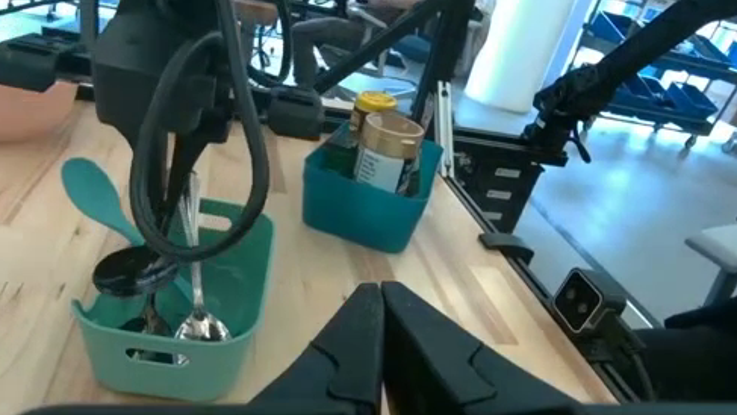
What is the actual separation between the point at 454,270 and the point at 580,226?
2495mm

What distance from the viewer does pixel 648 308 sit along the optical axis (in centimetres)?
214.0

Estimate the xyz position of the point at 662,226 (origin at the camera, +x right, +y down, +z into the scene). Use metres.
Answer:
(1.751, 0.114, 3.013)

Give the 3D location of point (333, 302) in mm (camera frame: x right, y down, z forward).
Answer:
(-29, 78, 404)

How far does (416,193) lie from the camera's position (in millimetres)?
524

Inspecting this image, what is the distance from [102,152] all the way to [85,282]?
234 millimetres

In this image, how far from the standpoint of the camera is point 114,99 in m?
0.22

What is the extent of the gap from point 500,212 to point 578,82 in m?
0.24

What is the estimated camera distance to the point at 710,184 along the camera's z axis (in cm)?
401.1

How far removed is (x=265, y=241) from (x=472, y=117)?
11.778 feet

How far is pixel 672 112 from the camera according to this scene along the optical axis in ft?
14.70

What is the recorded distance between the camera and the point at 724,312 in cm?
90.3

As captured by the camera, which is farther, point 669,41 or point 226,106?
point 669,41

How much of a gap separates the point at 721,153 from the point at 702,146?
7.60 inches

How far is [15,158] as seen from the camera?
0.48 meters

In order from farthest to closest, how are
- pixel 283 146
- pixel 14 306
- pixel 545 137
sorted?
pixel 545 137 > pixel 283 146 > pixel 14 306

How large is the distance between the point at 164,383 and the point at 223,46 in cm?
18.6

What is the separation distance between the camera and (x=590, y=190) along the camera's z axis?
10.886ft

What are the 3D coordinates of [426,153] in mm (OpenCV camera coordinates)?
(67, -64, 591)

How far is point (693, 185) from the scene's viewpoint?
3.88 meters

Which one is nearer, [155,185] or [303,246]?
[155,185]

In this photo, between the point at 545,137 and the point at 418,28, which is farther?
the point at 545,137

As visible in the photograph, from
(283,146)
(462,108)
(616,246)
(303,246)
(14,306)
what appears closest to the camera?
(14,306)
